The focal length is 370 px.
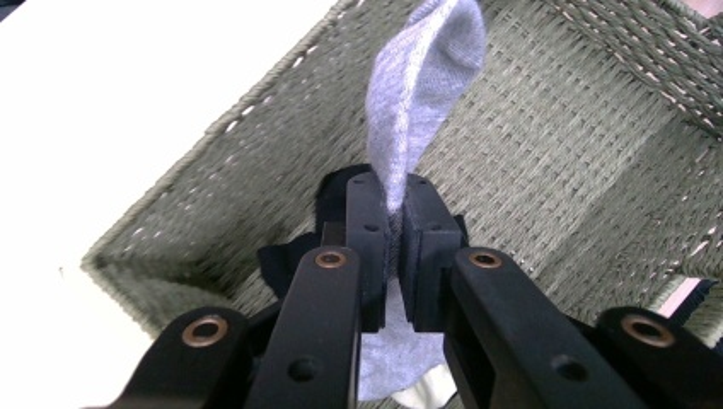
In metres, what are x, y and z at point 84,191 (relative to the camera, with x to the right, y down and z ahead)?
(-0.240, -0.011, 0.318)

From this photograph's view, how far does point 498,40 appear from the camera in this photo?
0.324m

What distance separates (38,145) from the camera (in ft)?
1.063

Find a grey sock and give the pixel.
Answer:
(416,84)

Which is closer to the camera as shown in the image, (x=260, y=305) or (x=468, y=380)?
(x=468, y=380)

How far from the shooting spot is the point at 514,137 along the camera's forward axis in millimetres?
312

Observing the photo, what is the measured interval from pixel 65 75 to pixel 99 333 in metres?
0.231

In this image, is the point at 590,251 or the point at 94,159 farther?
the point at 94,159

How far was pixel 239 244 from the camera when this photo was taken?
0.303 m

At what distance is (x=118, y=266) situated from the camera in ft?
0.673

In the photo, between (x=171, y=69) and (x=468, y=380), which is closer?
(x=468, y=380)

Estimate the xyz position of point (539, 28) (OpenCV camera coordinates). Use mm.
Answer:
(157, -156, 323)

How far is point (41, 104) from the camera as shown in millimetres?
329

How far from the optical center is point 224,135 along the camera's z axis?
20.7 cm

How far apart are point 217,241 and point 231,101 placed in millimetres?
124

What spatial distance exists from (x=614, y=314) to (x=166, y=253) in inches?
10.18

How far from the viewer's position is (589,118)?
313 mm

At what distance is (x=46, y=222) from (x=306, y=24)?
0.932 ft
